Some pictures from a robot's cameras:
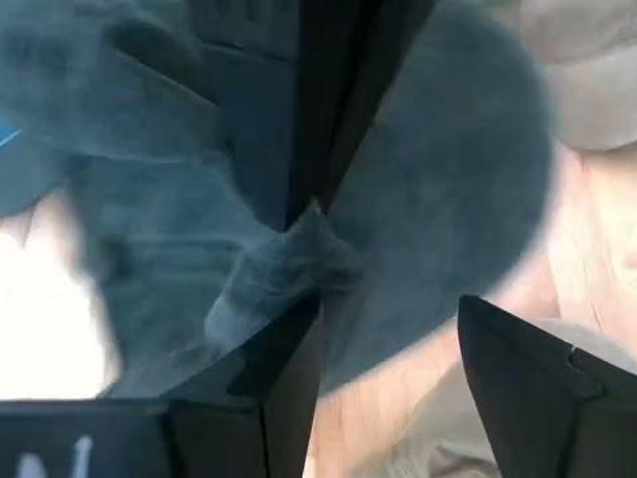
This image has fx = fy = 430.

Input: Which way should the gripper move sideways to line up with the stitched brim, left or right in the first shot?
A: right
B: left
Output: A
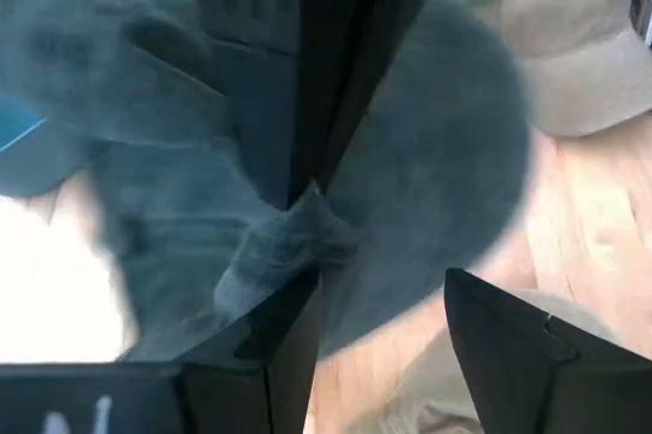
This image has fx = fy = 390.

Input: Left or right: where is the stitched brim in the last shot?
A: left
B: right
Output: B
